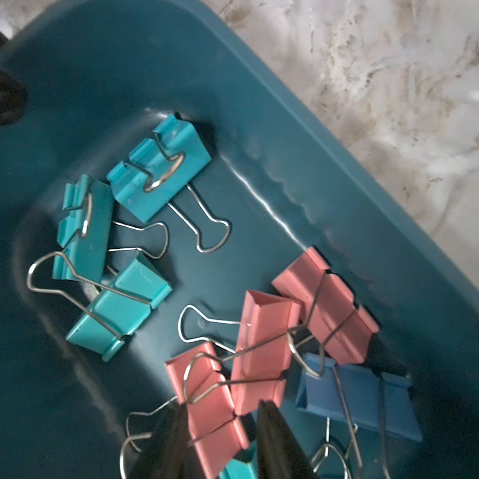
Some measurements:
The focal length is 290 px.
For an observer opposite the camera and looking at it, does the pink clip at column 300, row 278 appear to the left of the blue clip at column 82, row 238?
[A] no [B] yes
[B] yes
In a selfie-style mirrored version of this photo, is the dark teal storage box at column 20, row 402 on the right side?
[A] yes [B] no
[A] yes
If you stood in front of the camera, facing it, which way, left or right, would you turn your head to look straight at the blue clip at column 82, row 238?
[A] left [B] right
[B] right
